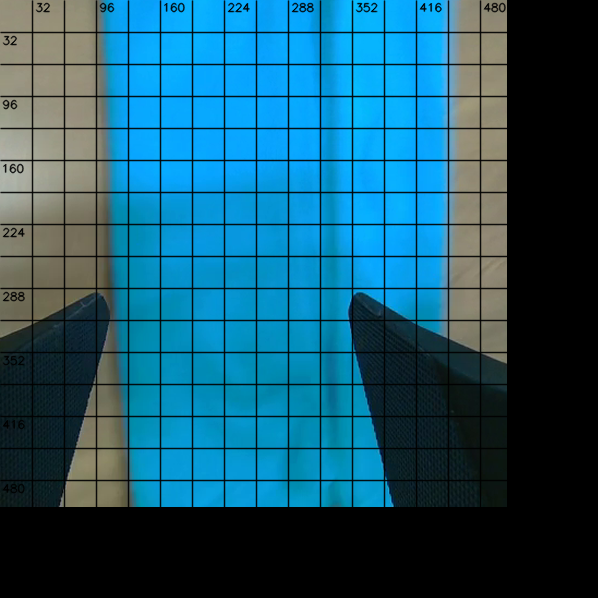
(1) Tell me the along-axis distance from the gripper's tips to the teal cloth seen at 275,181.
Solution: 4.4 inches
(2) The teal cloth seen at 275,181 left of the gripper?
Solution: no
